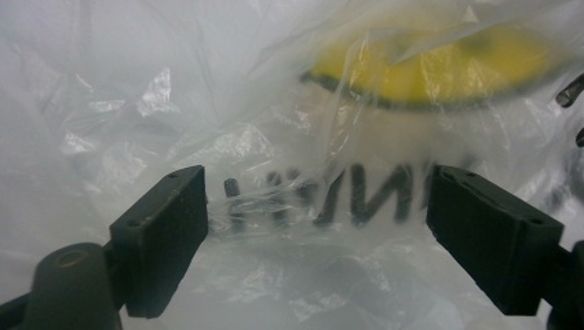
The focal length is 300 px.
From where the picture was taken, point column 572, row 165 is about 7 in away.
Taking depth into account, point column 132, row 123 and point column 535, row 200 are 9 in apart.
Point column 535, row 200 sits 7 in from the camera.
Of point column 132, row 123 and point column 506, row 293, the one farther from the camera is point column 132, row 123.
